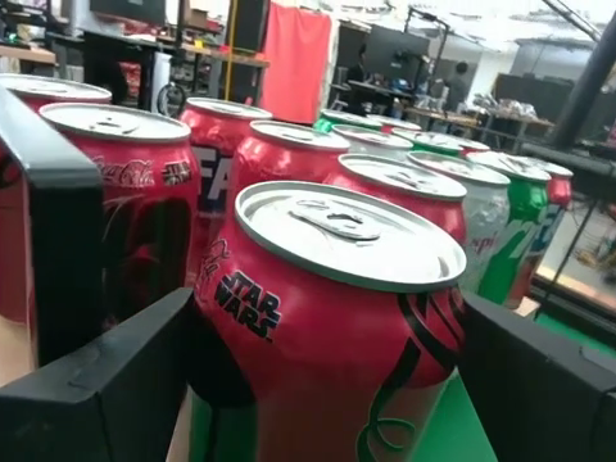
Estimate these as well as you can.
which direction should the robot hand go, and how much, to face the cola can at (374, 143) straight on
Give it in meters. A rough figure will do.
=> 0.04m right, 0.02m up
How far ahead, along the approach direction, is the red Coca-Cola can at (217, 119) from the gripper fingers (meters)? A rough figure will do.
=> 0.15m
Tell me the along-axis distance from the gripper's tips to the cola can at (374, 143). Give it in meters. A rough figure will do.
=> 0.16m
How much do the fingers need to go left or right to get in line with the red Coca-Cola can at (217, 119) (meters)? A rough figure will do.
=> 0.05m left
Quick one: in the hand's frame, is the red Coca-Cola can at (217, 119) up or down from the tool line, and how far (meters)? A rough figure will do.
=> 0.04m up
